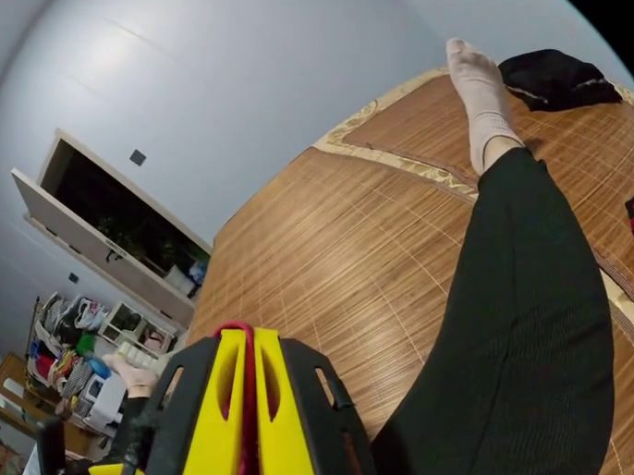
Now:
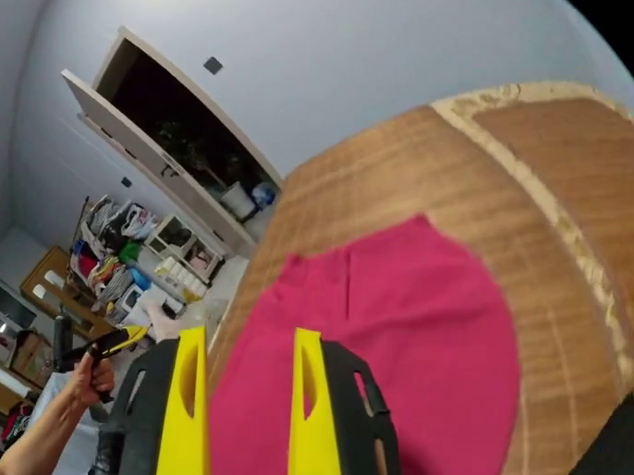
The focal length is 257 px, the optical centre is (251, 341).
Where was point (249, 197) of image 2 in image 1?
[188, 276]
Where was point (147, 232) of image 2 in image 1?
[99, 321]
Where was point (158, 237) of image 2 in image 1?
[111, 324]
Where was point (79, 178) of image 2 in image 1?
[28, 280]
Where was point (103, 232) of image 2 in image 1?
[57, 328]
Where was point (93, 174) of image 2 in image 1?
[42, 274]
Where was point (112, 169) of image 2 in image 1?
[59, 267]
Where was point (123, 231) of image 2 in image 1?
[76, 324]
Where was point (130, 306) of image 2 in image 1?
[94, 395]
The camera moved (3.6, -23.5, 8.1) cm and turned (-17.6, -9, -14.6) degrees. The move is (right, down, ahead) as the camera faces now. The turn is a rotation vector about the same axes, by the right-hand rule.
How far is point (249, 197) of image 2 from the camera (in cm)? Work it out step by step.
In image 1: (188, 276)
Lens distortion: too large to triangulate
Estimated depth ≈ 331.2 cm
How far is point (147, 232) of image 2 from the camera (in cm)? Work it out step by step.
In image 1: (99, 321)
Lens distortion: too large to triangulate
Estimated depth ≈ 273.7 cm
